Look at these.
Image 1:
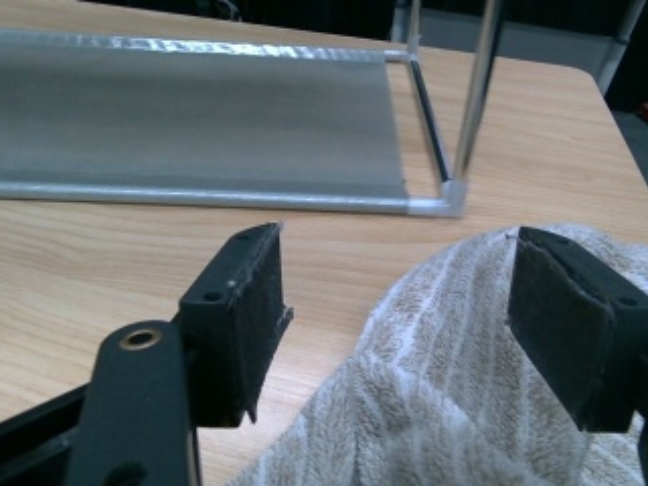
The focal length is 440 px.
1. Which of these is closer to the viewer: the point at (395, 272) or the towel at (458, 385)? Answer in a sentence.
The towel at (458, 385) is in front.
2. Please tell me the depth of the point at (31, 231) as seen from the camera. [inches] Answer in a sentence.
The depth is 10.2 inches.
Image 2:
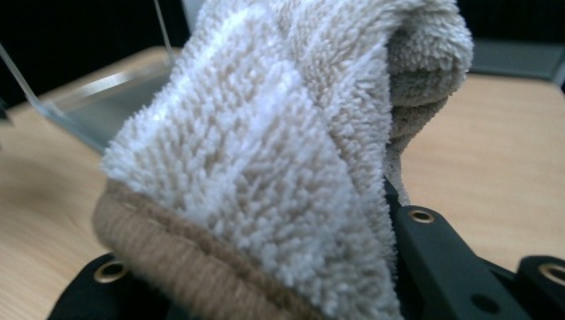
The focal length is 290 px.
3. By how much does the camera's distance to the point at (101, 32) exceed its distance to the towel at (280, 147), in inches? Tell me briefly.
Estimated 48.2 inches.
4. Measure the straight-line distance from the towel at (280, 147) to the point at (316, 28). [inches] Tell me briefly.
Close to 1.5 inches.
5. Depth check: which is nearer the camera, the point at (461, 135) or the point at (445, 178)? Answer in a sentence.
That's the point at (445, 178).
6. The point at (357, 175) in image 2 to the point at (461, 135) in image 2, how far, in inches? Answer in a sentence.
I get 13.2 inches.
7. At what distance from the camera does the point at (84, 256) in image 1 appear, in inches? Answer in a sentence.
I'd estimate 9.7 inches.
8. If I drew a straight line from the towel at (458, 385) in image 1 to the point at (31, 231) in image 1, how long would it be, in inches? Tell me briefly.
9.7 inches or so.
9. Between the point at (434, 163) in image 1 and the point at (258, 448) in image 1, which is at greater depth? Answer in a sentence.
The point at (434, 163) in image 1 is the more distant one.
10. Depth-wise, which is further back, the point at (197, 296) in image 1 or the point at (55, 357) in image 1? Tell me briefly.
the point at (55, 357) in image 1
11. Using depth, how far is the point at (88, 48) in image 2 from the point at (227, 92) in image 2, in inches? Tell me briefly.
Best guess: 60.2 inches.
